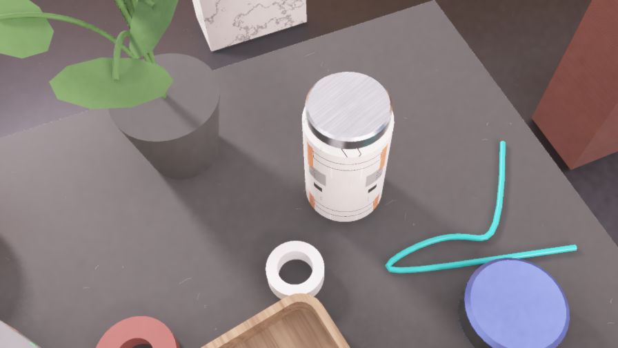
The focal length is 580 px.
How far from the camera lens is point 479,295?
1.589 feet

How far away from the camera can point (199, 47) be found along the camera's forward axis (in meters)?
1.939

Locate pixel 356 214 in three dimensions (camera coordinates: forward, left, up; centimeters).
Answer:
(54.4, -4.4, -3.8)

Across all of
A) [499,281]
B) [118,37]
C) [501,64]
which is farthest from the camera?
[501,64]

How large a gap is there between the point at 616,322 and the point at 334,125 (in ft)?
0.990

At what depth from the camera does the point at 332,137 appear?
17.48 inches

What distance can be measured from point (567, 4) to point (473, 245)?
175.5cm

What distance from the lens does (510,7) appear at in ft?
6.563

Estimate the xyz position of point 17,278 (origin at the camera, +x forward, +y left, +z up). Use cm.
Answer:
(53.8, 26.8, -9.6)

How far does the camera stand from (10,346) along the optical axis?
46.7 centimetres

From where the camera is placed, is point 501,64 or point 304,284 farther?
point 501,64

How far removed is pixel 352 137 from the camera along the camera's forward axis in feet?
1.450

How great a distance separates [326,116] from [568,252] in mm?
269

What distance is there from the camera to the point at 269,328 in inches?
19.93

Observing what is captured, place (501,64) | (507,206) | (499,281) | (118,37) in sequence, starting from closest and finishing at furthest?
(118,37)
(499,281)
(507,206)
(501,64)

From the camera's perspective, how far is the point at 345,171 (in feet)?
1.558

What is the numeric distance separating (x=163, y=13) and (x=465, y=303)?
325 millimetres

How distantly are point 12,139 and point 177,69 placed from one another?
0.214 metres

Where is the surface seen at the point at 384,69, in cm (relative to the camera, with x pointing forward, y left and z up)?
(65.6, -8.5, 11.7)

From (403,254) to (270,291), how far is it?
0.414 feet

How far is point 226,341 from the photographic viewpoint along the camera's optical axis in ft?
1.562

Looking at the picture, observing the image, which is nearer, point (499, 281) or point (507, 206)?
point (499, 281)
